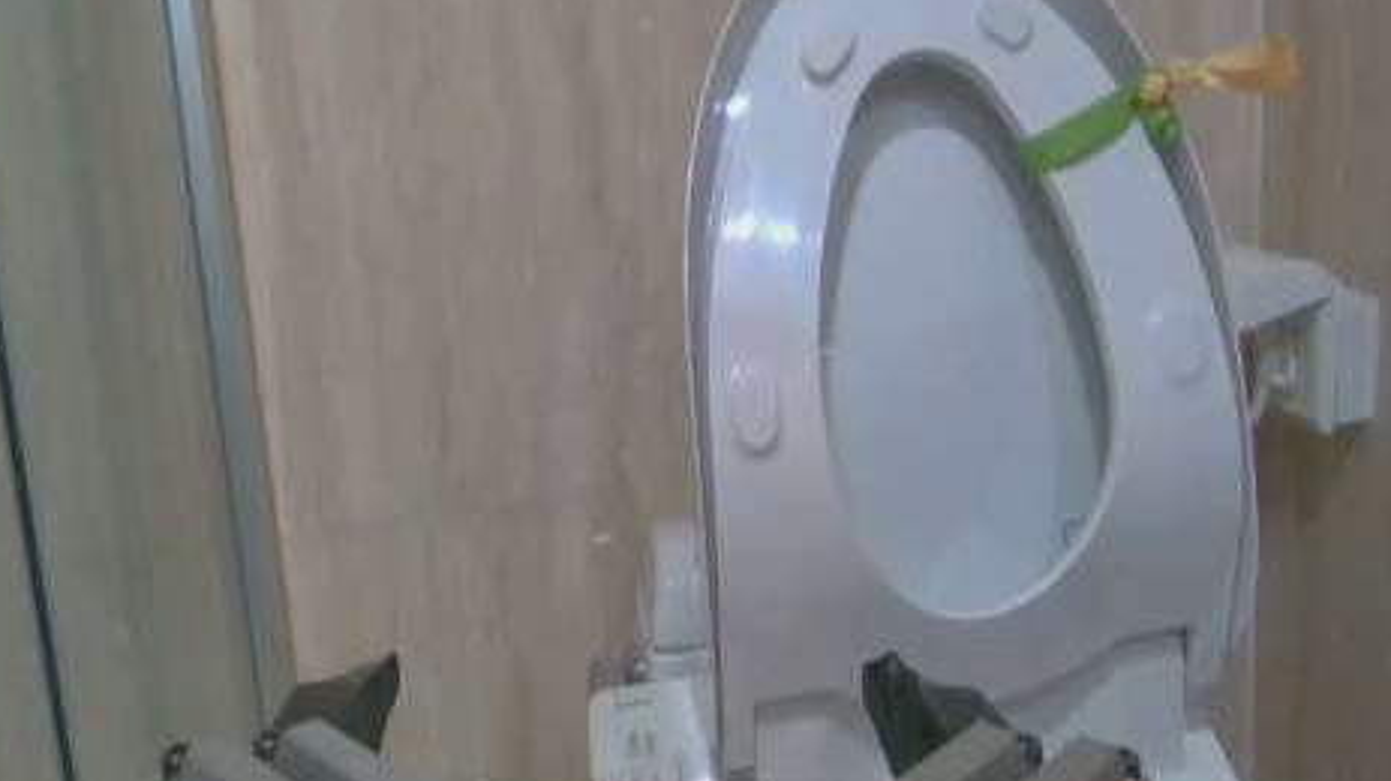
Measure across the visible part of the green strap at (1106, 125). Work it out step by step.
True size ≈ 10.2 cm
Edge pixels: (1023, 143), (1172, 111)
Size in the image = √((1172 - 1023)² + (143 - 111)²) = 152 px
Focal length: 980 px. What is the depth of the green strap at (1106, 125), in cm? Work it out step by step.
Depth = focal length · true size / size in the image = 980 · 10.2 / 152 = 65.8 cm
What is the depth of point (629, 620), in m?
1.027
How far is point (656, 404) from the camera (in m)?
1.009
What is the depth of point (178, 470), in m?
0.921
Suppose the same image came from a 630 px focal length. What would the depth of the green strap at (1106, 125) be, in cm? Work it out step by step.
Depth = focal length · true size / size in the image = 630 · 10.2 / 152 = 42.3 cm
